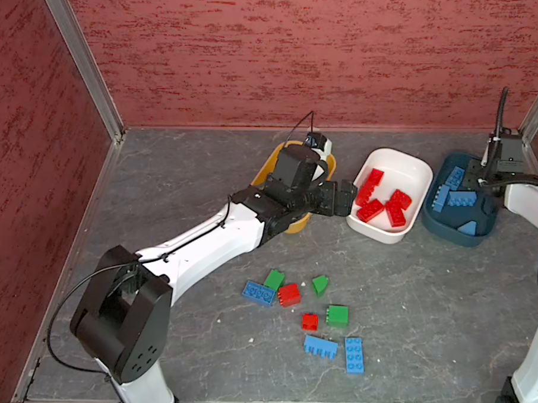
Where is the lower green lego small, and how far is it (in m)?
(320, 285), 0.916 m
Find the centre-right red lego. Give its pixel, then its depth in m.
(369, 212), 1.044 m
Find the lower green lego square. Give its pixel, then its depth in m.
(336, 316), 0.877 m
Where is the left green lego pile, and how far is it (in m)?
(274, 278), 0.922 m
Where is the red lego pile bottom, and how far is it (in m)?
(290, 295), 0.918 m
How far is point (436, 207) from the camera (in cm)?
105.0
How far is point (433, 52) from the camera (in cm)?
106.2
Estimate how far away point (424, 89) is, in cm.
115.8
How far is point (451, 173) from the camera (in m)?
1.106
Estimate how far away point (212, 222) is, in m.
0.578
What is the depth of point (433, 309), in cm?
91.1
